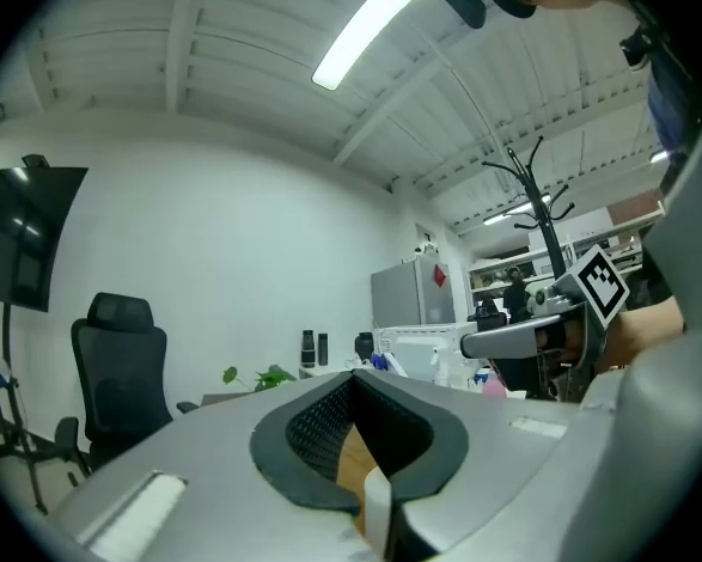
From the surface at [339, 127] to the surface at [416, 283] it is 5.2 ft.
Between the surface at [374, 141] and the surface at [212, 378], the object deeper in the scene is the surface at [374, 141].
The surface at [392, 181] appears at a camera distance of 7.0 ft.
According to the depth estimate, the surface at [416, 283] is 4.0 ft from the camera.
